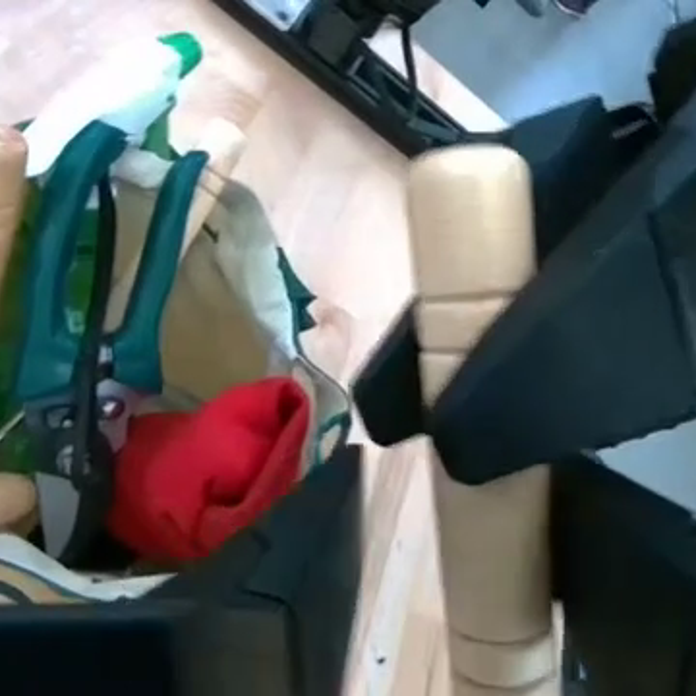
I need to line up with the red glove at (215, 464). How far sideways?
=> left 6.8cm
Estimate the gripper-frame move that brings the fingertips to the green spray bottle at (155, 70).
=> left 9.4cm, up 7.5cm, forward 15.1cm
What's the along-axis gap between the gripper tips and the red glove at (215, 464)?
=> 9.1cm
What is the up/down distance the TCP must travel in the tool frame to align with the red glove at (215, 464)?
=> down 5.3cm
